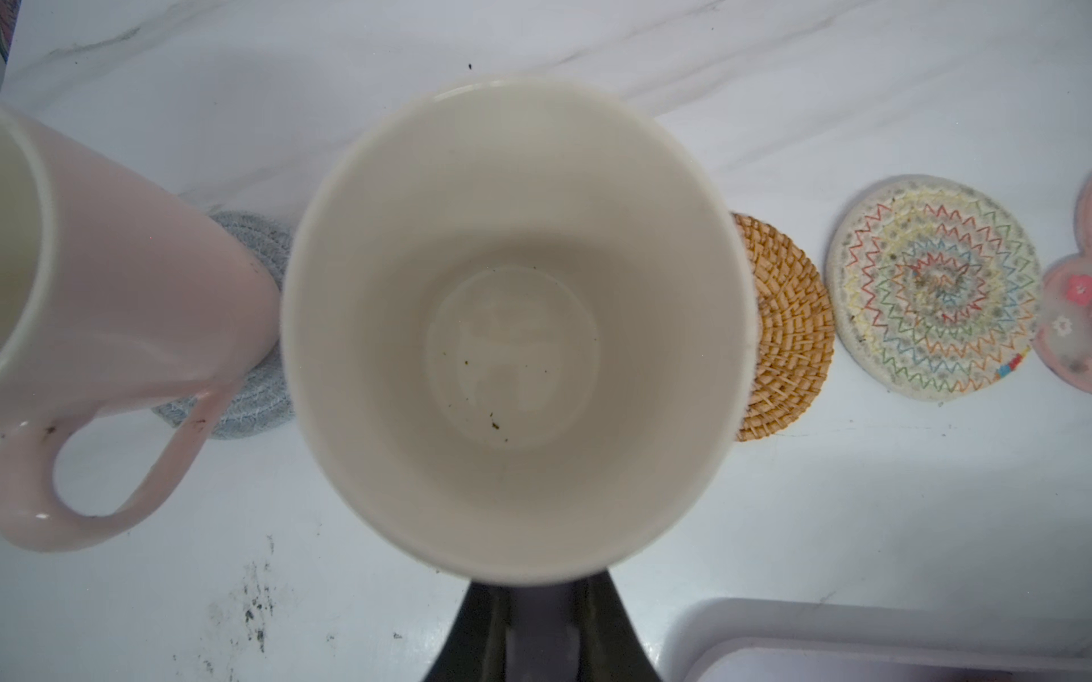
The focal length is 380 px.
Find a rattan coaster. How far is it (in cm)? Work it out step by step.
Position in the image: (794, 302)
Opposite edges: (784, 235), (786, 426)
Span in the image = √((786 - 784)² + (426 - 235)²) = 191 px
Physical span ≈ 9.0 cm
Depth = focal length · physical span / span in the image = 380 · 9.0 / 191 = 17.9 cm
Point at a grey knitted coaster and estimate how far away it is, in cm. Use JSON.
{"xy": [259, 408], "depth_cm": 18.4}
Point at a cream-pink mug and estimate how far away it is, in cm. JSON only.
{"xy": [138, 302], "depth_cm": 10.4}
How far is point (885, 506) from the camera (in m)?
0.185
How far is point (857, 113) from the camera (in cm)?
20.6
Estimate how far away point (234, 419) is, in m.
0.183
